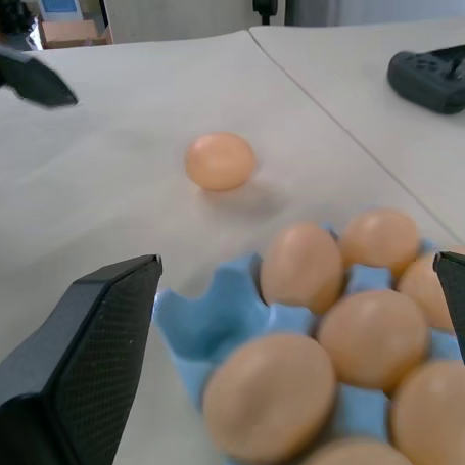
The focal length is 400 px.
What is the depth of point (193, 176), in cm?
27.7
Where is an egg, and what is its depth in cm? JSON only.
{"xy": [270, 398], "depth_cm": 13.5}
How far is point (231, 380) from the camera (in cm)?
14.1
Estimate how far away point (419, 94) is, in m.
0.411
